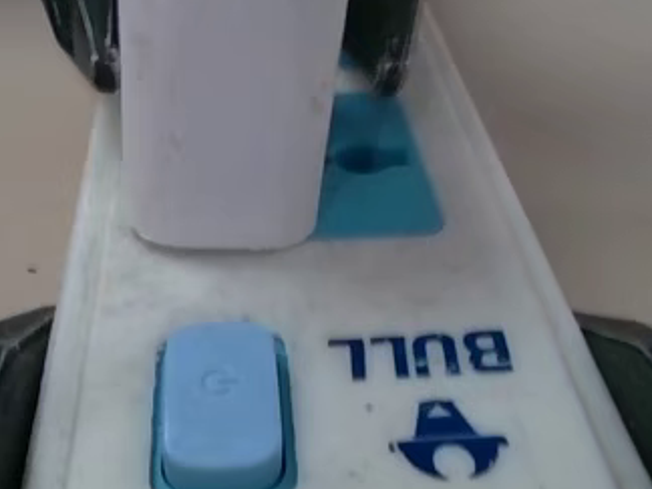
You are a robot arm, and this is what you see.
**Question:** Depth estimate for the surface at column 355, row 222, please. Give it in mm. Return JSON.
**Answer:** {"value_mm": 97}

**Question:** Depth estimate for the power strip at column 351, row 439, please. Give it in mm. Return JSON.
**Answer:** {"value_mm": 74}

**Question:** Depth estimate for the surface at column 105, row 435, please. Give it in mm. Return JSON.
**Answer:** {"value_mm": 71}

**Question:** Depth estimate for the surface at column 389, row 198, please. Give it in mm. Return JSON.
**Answer:** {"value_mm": 101}

**Question:** Depth estimate for the surface at column 612, row 419, please. Give it in mm. Return JSON.
**Answer:** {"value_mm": 78}

**Question:** Depth estimate for the surface at column 55, row 485, please. Give it in mm. Return JSON.
**Answer:** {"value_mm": 67}

